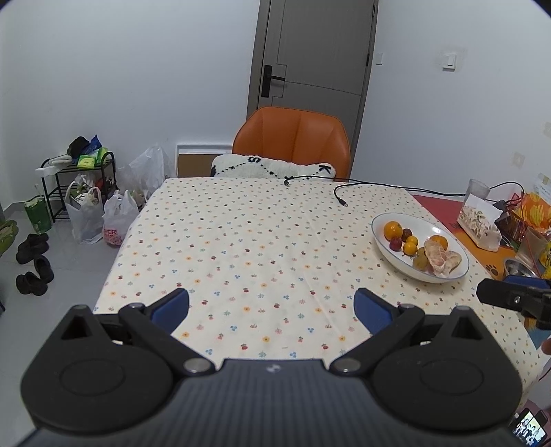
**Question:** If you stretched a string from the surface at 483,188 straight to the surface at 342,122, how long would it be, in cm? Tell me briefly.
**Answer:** distance from the surface at 483,188 to the surface at 342,122 is roughly 145.0 centimeters

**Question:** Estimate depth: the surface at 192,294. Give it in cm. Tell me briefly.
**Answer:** The estimated depth of the surface at 192,294 from the camera is 30.8 centimeters.

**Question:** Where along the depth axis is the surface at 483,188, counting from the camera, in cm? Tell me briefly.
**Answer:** The range from the camera to the surface at 483,188 is 55.6 centimeters.

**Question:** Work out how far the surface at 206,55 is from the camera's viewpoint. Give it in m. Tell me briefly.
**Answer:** Relative to the camera, the surface at 206,55 sits at a depth of 1.401 meters.

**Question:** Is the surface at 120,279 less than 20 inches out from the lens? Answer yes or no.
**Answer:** yes

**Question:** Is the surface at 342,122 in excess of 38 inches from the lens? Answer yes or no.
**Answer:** yes

